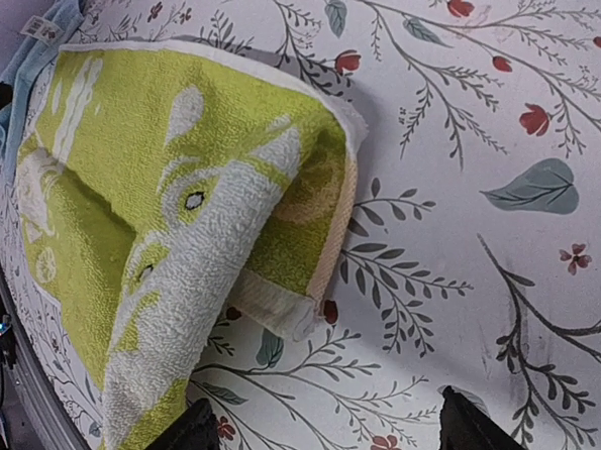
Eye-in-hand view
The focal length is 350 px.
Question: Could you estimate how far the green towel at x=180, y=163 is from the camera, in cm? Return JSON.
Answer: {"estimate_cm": 13.7}

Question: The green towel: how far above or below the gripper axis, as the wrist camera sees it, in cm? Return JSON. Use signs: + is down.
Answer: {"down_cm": -5.9}

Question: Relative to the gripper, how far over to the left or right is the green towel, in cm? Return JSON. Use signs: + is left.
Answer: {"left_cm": 6.3}

